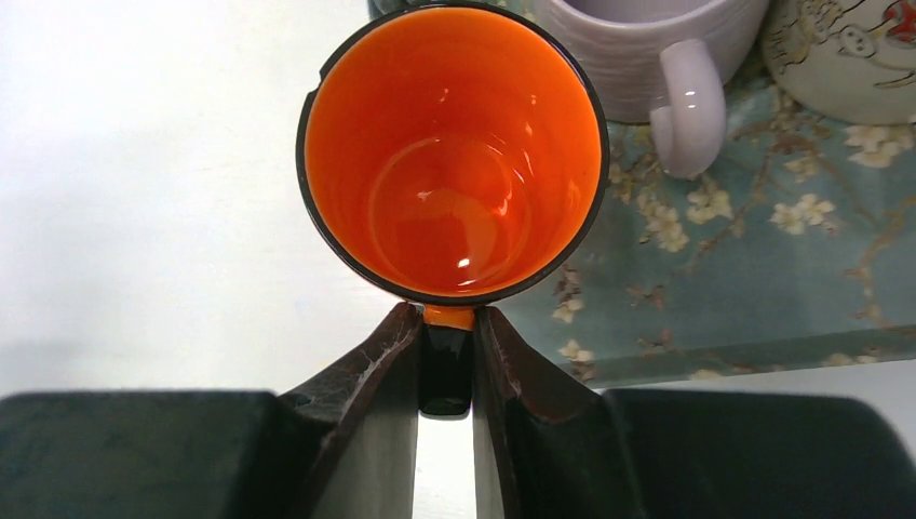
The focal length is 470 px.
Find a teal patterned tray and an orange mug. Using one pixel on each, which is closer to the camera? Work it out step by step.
Teal patterned tray: at (736, 275), depth ≈ 22.2 cm
Orange mug: at (453, 137), depth ≈ 15.7 cm
Comparison: 15.7 < 22.2
Closer: orange mug
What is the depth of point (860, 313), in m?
0.206
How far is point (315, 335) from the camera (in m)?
0.301
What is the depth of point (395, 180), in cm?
15.6
